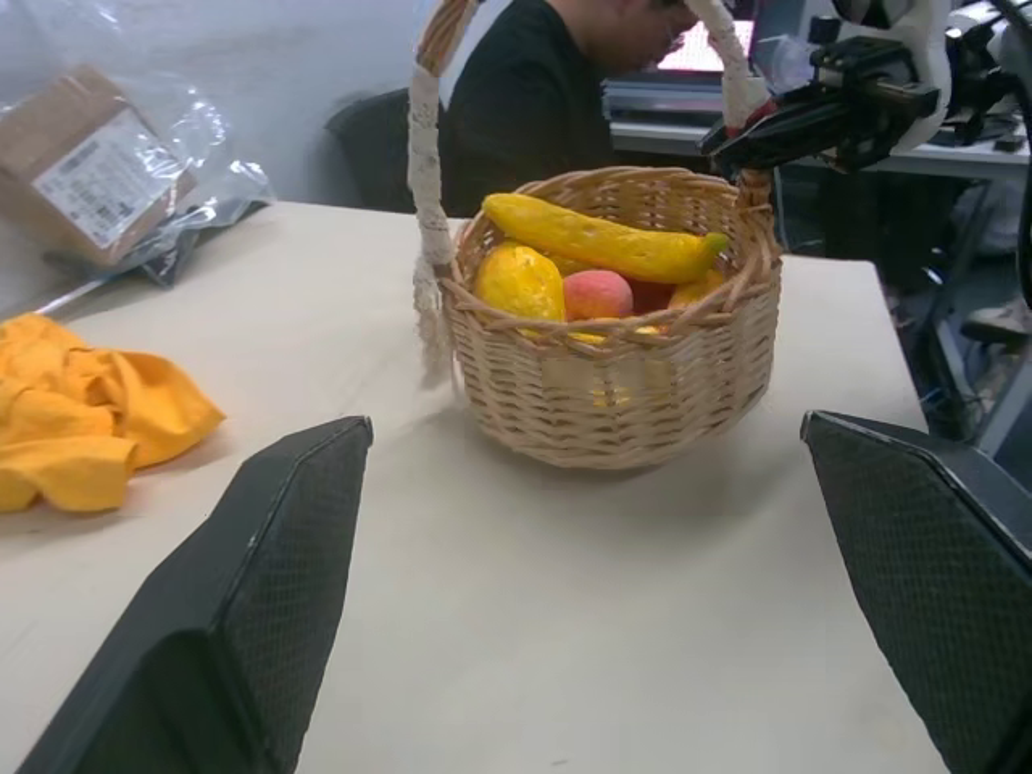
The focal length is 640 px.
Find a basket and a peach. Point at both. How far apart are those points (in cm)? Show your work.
Basket: at (607, 394), depth ≈ 31.9 cm
Peach: at (597, 294), depth ≈ 39.3 cm
Difference across the image ≈ 6.1 cm
Depth difference = 39.3 - 31.9 = 7.4 cm
Distance = √(difference across the image² + depth difference²) = √(6.1² + 7.4²) = 9.6 cm
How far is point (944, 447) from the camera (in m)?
0.075
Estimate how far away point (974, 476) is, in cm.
7.0
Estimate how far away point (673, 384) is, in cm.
31.9
